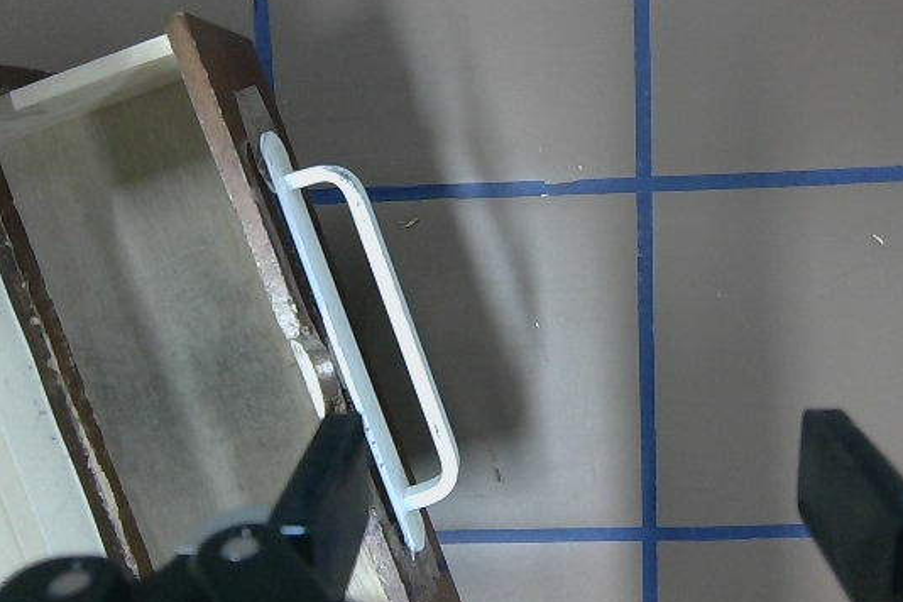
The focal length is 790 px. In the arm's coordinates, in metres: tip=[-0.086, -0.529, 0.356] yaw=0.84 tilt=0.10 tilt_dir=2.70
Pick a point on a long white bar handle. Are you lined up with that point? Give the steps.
Long white bar handle: at (408, 499)
Spot straight below the gripper: (572, 243)
Error right in the image ~ -0.079 m
Error up in the image ~ -0.106 m
Image right, in the arm's axes = (cos(yaw), sin(yaw)) = (cos(0.84), sin(0.84)) = (0.667, 0.745)
Image up, in the arm's axes = (-sin(yaw), cos(yaw)) = (-0.745, 0.667)
Move = error right * image right + error up * image up = -0.079 * (0.667, 0.745) + (-0.106) * (-0.745, 0.667) = (0.026, -0.130) m
New position = tip + move = (-0.086, -0.529) + (0.026, -0.130) = (-0.060, -0.659) m
Length of the move = sqrt(0.026**2 + (-0.130)**2) = 0.133 m
Lined up (within 0.02 m)? 0.133 >= 0.02, so no
